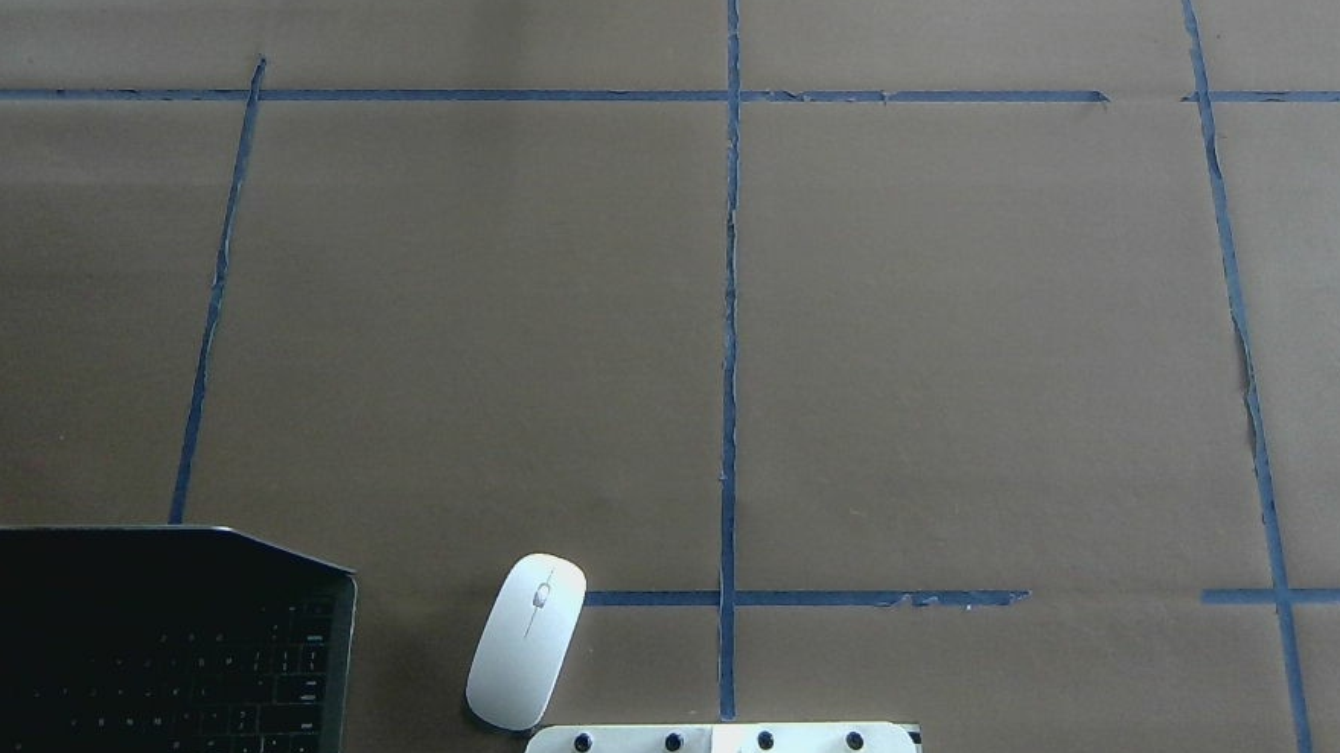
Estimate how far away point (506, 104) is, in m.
0.892
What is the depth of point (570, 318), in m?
0.828
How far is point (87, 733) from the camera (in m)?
0.708
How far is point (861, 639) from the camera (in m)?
0.745
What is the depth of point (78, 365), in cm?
80.9
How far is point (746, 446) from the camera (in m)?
0.790
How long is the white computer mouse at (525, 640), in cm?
11.7
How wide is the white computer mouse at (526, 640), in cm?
5.8
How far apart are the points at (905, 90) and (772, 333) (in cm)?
24.0
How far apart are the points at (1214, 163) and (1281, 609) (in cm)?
34.5
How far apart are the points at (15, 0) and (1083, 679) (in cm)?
102.6
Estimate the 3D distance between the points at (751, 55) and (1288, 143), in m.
0.456
